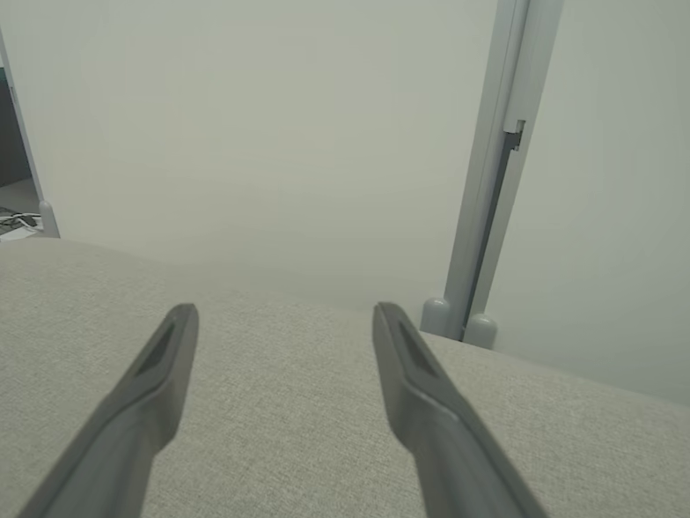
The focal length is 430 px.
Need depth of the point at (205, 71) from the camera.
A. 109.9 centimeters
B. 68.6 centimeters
B
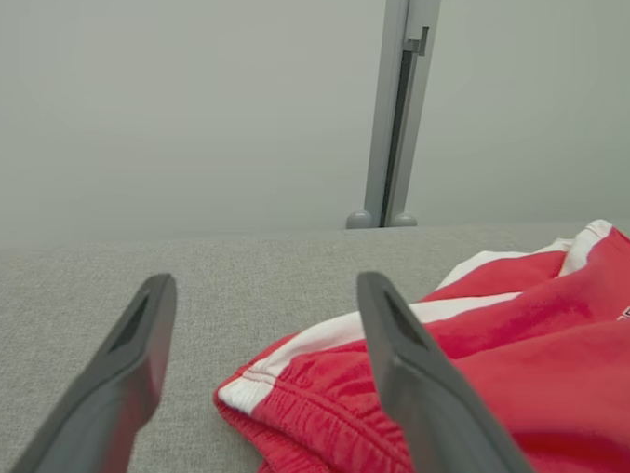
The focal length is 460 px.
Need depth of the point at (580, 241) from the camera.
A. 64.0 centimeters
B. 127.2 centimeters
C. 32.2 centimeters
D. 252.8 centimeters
C
